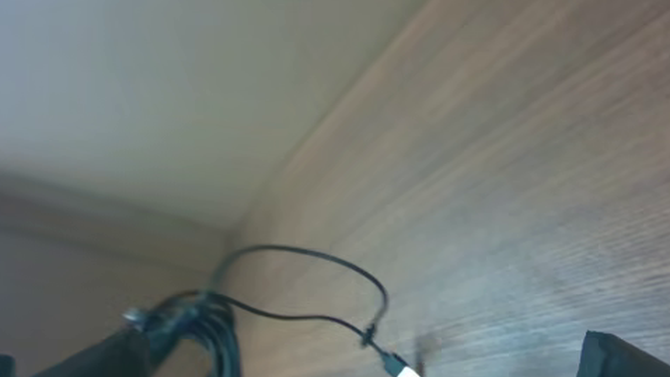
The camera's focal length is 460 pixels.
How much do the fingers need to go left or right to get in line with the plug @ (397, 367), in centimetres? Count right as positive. 2.2
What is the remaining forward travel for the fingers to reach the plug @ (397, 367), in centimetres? 21.0
